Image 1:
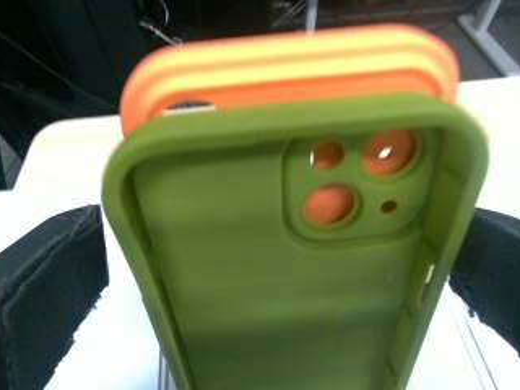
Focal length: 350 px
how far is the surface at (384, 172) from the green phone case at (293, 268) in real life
approx 1.3 inches
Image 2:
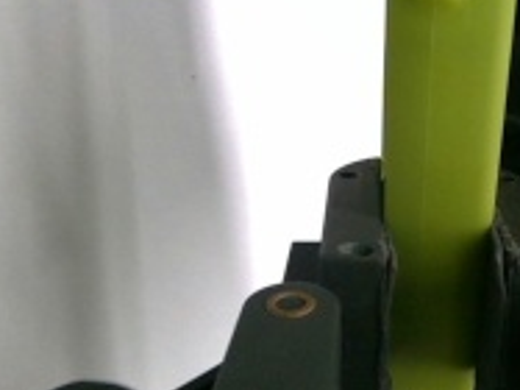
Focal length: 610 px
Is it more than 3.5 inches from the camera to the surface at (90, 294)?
Yes
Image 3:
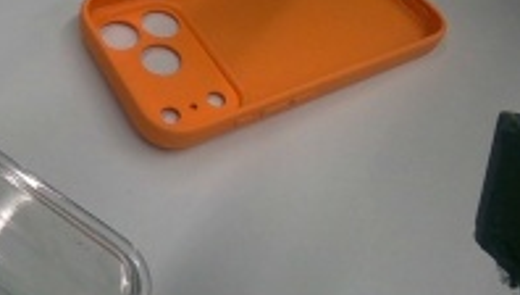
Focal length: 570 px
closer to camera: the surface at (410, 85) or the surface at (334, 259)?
It looks like the surface at (334, 259) is nearer.
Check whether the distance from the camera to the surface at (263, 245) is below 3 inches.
No
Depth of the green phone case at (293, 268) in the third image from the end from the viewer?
The depth is 3.6 inches.
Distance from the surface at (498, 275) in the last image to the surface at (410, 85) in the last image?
Close to 3.2 inches.
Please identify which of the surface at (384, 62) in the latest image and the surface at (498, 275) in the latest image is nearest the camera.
The surface at (498, 275) in the latest image is the nearer one.
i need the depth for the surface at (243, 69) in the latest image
I'd estimate 9.2 inches.
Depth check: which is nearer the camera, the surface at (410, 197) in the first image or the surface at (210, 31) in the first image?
The surface at (410, 197) in the first image is nearer.
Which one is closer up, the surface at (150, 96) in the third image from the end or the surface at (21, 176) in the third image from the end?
The surface at (150, 96) in the third image from the end is closest.
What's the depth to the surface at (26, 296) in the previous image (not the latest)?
The surface at (26, 296) in the previous image (not the latest) sits about 5.5 inches away.
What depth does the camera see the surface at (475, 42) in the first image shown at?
Its depth is about 60.6 inches.
